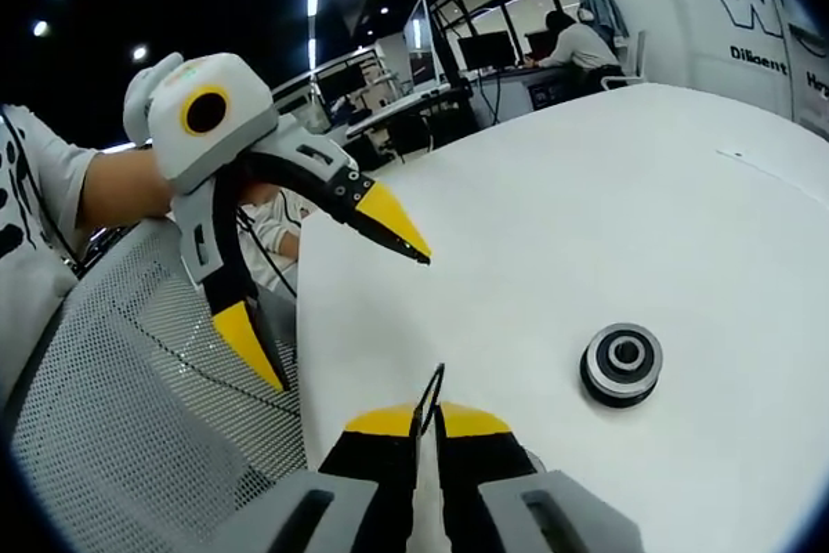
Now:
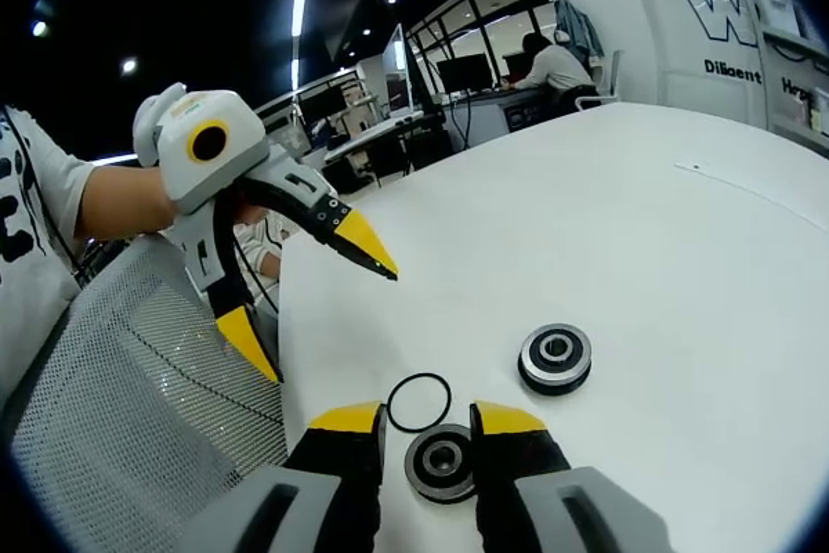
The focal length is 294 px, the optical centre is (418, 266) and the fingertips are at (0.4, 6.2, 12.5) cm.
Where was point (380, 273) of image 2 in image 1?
[409, 255]
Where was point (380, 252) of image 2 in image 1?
[409, 231]
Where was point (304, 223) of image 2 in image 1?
[320, 200]
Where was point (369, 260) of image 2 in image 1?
[397, 241]
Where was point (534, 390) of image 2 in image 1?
[597, 401]
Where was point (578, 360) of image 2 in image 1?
[649, 369]
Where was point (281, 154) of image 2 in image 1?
[292, 123]
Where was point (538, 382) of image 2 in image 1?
[604, 392]
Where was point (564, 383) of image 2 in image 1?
[633, 395]
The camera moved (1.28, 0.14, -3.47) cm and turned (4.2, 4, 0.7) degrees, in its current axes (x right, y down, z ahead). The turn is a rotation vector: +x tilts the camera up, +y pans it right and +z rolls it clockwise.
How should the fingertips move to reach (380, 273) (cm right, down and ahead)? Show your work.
Match in image 1: (409, 255)
Lens distortion: small
With the camera's turn undone = (409, 255) rotated by (-4.2, -4, -0.7) degrees = (388, 277)
Disparity in x = 388 − 380 = 8 px, too small to triangulate
Depth by eye ≈ 17.9 cm
Right of the camera = (x − centre x) × depth / focal length = (380 − 418) × 17.9 / 294 = -2.3 cm
Down from the camera = (y − centre y) × depth / focal length = (273 − 266) × 17.9 / 294 = 0.4 cm
From the fingertips = (right, down, depth) − fingertips = (-2.3, 0.4, 17.9) − (0.4, 6.2, 12.5) = (-2.7, -5.8, 5.4) cm
Between the fingers? no
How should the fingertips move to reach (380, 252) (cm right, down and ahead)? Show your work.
Match in image 1: (409, 231)
Lens distortion: small
With the camera's turn undone = (409, 231) rotated by (-4.2, -4, -0.7) degrees = (388, 253)
Disparity in x = 388 − 380 = 8 px, too small to triangulate
Depth by eye ≈ 17.3 cm
Right of the camera = (x − centre x) × depth / focal length = (380 − 418) × 17.3 / 294 = -2.2 cm
Down from the camera = (y − centre y) × depth / focal length = (252 − 266) × 17.3 / 294 = -0.8 cm
From the fingertips = (right, down, depth) − fingertips = (-2.2, -0.8, 17.3) − (0.4, 6.2, 12.5) = (-2.6, -7.0, 4.8) cm
Between the fingers? no
